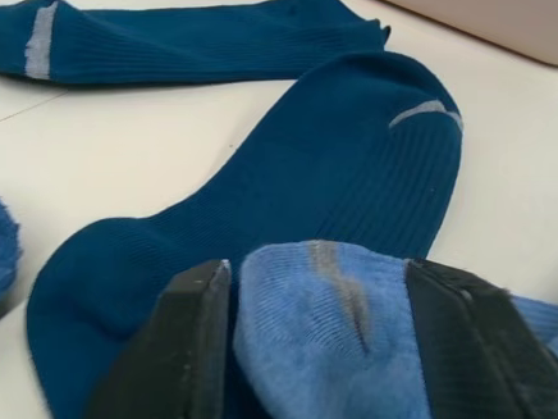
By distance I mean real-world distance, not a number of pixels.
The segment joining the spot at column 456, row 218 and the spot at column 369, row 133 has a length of 48 mm.
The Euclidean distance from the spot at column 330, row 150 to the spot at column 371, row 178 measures 21 mm.
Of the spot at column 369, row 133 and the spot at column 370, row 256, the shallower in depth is the spot at column 370, row 256.
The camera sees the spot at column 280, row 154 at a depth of 192 mm.
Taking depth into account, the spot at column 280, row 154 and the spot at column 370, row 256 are 66 mm apart.
